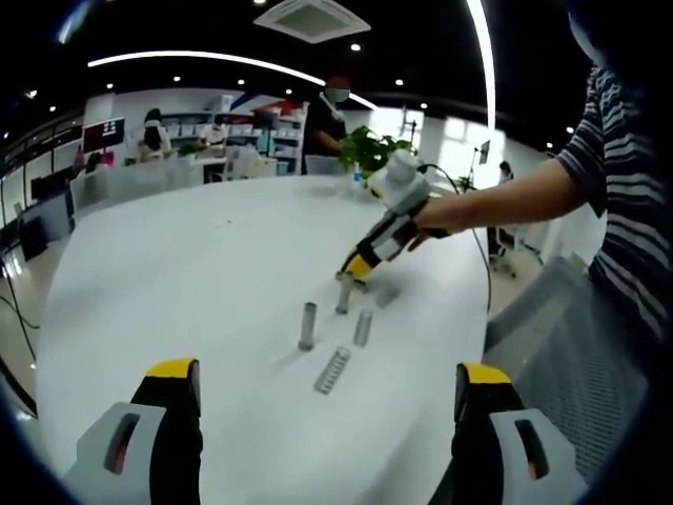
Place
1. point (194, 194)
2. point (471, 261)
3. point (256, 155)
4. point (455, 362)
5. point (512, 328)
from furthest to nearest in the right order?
1. point (256, 155)
2. point (194, 194)
3. point (471, 261)
4. point (512, 328)
5. point (455, 362)

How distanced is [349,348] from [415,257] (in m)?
0.31

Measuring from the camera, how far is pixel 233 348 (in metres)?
0.20

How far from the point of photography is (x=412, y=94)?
3.44m

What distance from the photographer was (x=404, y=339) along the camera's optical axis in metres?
0.25

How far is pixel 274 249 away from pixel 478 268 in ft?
1.58

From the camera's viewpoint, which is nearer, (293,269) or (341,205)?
(293,269)

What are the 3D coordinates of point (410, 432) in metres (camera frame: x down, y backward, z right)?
(0.152, -0.144, 0.068)

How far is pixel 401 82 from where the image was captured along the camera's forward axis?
326.3 centimetres

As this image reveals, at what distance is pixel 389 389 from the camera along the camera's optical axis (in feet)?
0.61

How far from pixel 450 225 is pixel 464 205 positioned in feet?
0.11

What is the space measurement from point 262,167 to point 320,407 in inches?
119.39

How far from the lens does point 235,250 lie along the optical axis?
0.39 m

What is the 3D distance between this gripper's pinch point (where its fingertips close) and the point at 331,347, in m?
0.12

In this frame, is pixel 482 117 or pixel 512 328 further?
pixel 482 117

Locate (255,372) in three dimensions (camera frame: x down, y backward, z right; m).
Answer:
(0.108, -0.185, -0.075)

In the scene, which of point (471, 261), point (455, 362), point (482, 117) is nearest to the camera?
point (455, 362)

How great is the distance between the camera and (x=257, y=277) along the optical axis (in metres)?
0.33

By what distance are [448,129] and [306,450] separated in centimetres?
518.1

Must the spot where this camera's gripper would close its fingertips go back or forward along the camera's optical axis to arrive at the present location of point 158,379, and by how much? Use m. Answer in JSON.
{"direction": "back", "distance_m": 0.052}

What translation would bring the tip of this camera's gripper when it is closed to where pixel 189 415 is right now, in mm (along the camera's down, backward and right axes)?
(1, 59, -58)

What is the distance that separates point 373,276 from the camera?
379 mm

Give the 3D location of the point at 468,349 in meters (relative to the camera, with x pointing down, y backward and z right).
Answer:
(0.119, -0.239, 0.180)

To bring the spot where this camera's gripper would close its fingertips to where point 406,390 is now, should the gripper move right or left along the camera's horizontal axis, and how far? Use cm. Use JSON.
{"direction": "right", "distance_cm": 7.0}

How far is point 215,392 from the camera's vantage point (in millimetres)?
154

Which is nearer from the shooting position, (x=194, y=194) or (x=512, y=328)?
(x=512, y=328)

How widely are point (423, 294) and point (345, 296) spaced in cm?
15.6
